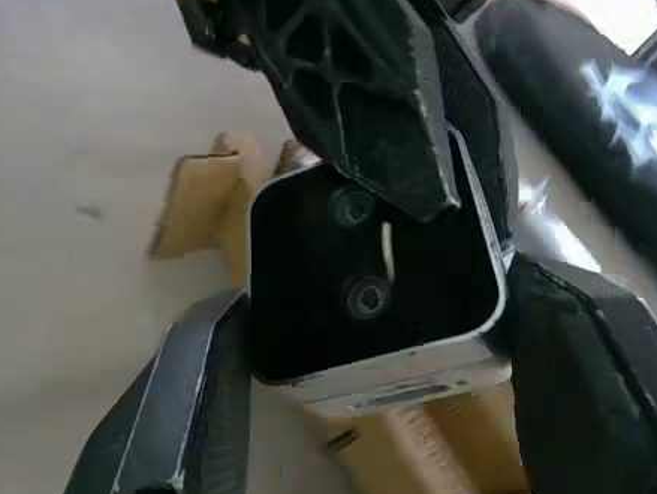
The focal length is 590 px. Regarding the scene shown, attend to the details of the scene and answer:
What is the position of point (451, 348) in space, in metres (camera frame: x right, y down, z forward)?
(0.018, 0.015, 0.087)

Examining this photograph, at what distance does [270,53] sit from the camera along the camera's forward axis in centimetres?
10.1

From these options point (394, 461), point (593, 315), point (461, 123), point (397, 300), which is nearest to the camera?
point (593, 315)

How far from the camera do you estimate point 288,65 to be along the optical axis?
98mm

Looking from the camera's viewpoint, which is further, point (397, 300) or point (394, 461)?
point (394, 461)

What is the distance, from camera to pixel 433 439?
0.174 meters

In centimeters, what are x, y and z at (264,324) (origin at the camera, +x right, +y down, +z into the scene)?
(-1.1, 1.3, 10.0)

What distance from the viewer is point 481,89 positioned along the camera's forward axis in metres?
0.117

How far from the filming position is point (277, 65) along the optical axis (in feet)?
0.329

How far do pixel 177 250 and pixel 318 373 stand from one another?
0.451 feet

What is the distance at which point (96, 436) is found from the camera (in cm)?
6.6

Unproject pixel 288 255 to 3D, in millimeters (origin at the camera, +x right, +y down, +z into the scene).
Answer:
(-7, 1, 105)

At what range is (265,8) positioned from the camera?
0.335 ft

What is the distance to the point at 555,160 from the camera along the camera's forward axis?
0.407 metres

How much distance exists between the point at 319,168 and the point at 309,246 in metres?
0.014

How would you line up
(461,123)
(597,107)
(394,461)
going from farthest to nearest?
1. (597,107)
2. (394,461)
3. (461,123)

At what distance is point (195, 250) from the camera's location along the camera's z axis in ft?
0.727

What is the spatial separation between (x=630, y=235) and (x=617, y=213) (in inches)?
0.65

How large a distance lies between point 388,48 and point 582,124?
0.343m

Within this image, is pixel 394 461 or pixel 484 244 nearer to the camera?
pixel 484 244

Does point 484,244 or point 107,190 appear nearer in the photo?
point 484,244

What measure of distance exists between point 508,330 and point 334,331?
0.027m

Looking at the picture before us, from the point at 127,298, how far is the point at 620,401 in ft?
0.550
